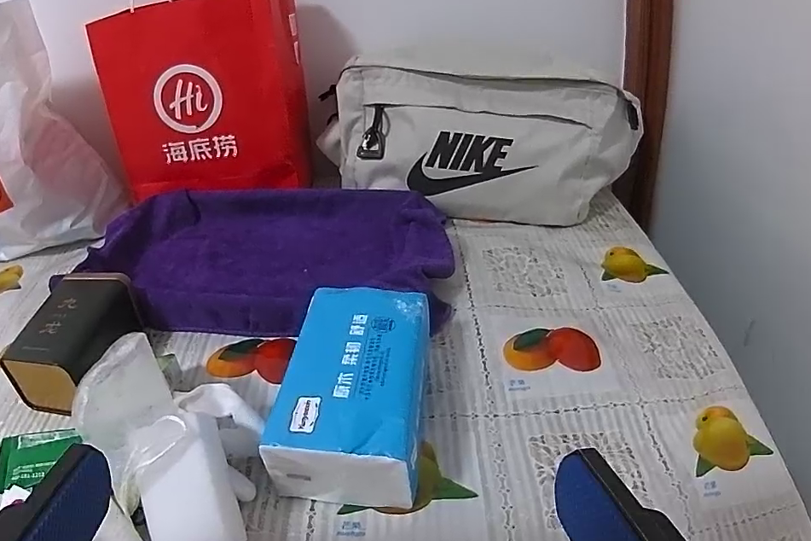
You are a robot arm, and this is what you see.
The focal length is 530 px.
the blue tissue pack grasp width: 9 centimetres
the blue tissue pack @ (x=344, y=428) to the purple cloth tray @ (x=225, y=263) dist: 30 centimetres
